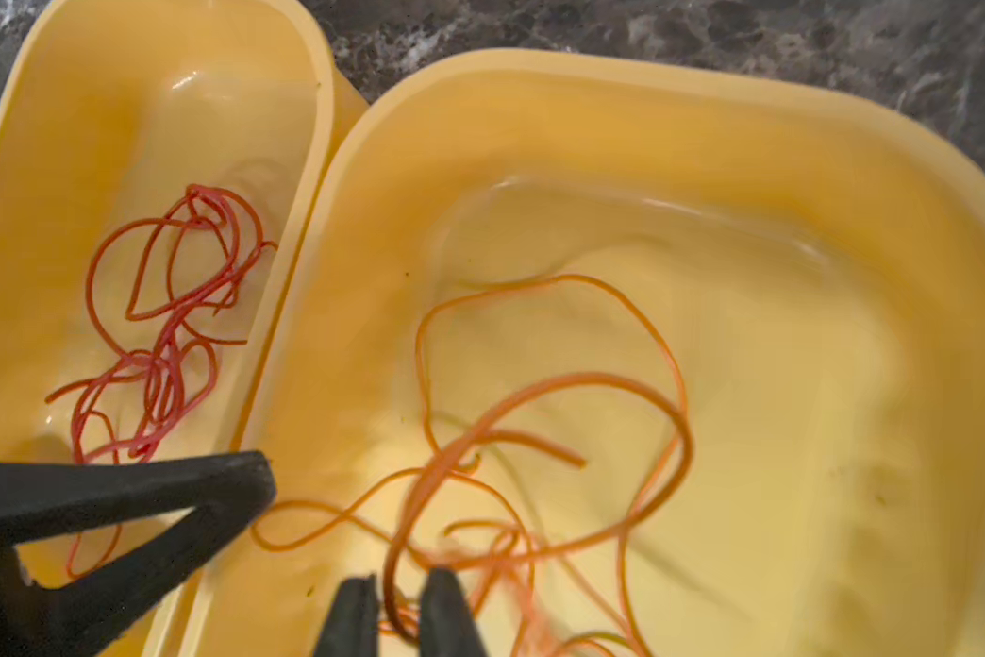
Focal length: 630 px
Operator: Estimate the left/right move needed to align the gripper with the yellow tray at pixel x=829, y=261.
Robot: 12.0 cm to the right.
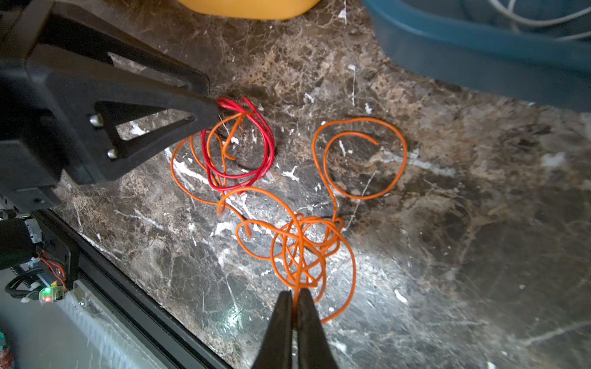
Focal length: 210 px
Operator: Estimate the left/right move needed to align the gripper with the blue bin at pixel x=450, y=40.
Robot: 4.6 cm to the right.
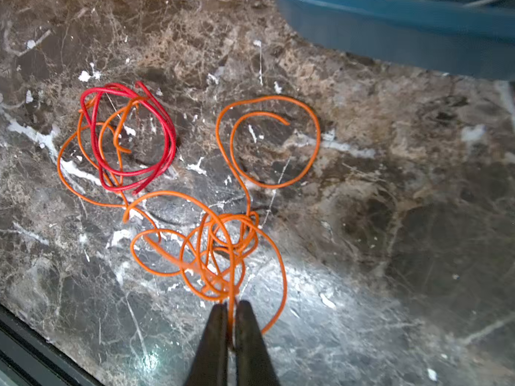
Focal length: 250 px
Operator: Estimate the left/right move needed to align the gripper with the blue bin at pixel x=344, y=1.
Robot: 3.1 cm to the right.
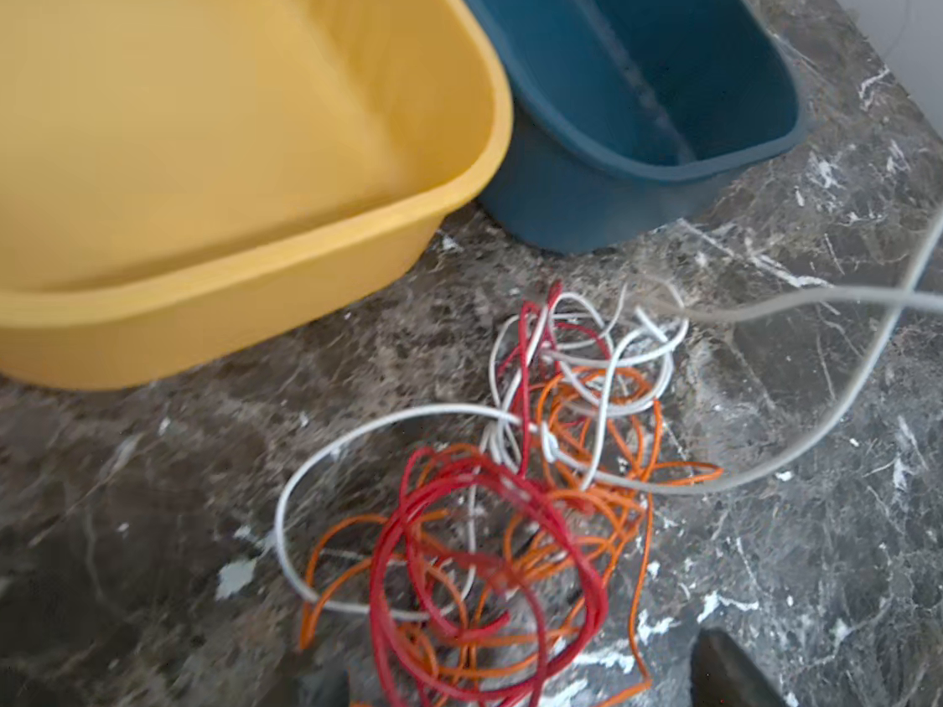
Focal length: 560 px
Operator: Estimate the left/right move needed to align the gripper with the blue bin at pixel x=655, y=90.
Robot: 8.0 cm to the right.
